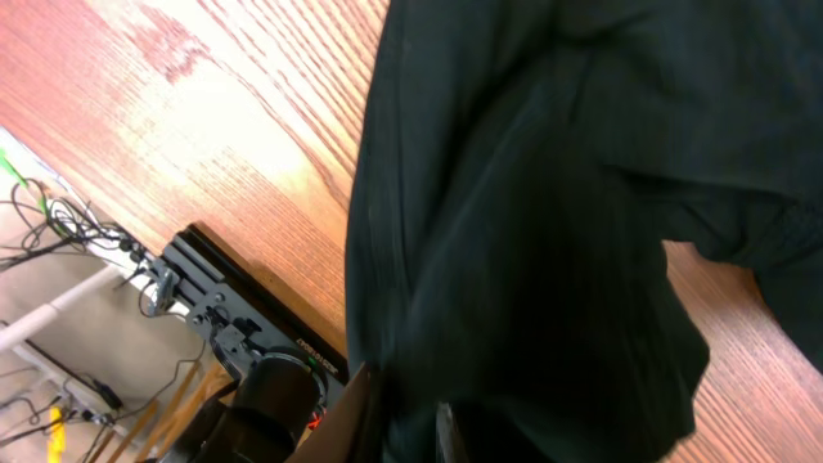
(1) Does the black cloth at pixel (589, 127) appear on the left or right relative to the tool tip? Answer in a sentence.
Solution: With respect to the fingers, the black cloth at pixel (589, 127) is located on the right.
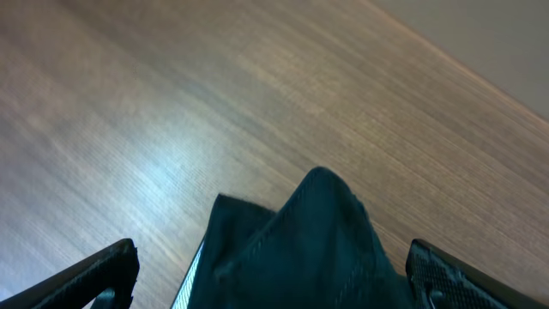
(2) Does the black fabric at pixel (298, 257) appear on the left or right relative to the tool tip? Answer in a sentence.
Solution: With respect to the fingers, the black fabric at pixel (298, 257) is located on the right.
